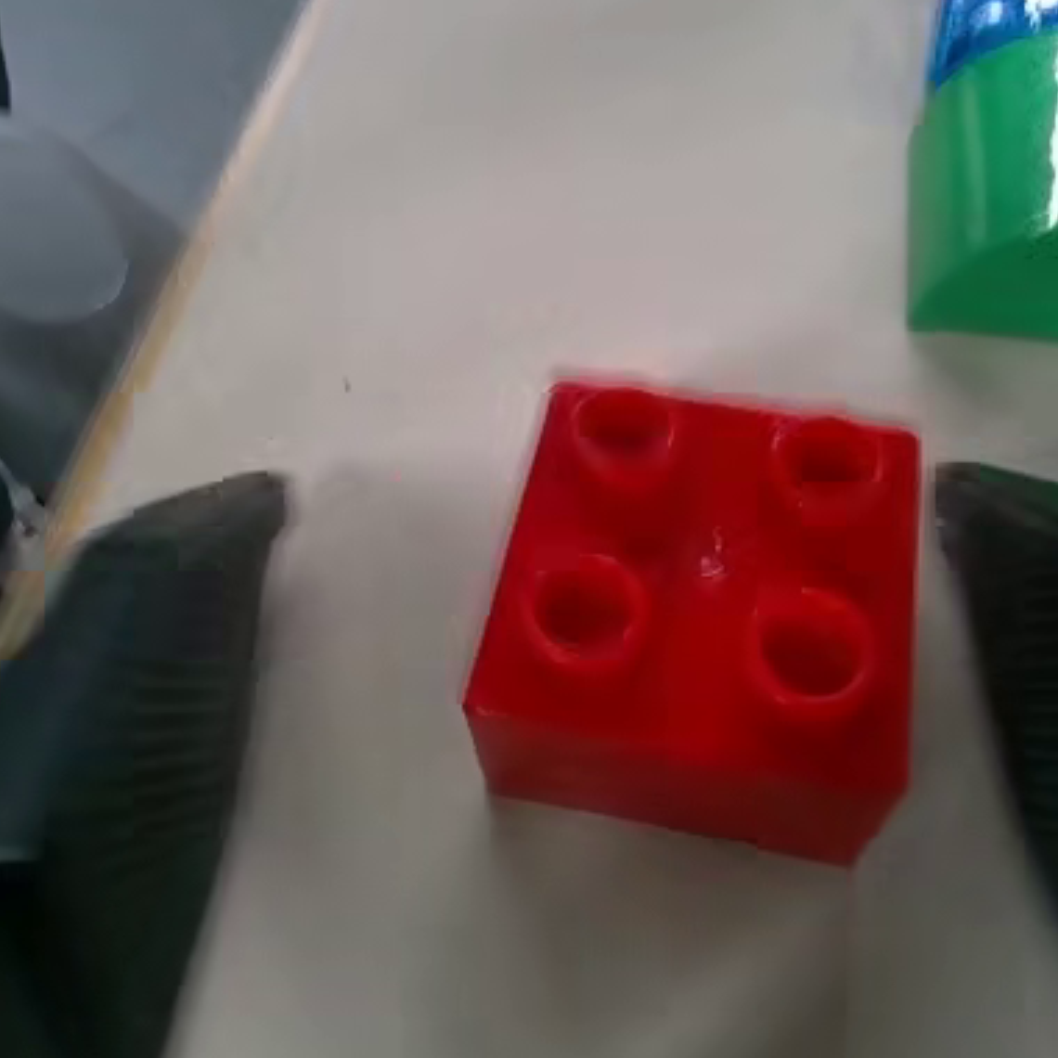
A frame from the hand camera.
(1) Estimate the red block's real width, not how big it looks in the image.
Solution: It's about 3.0 cm across.
(2) Give me the range from the camera to the red block.
Solution: Roughly 8.1 cm.
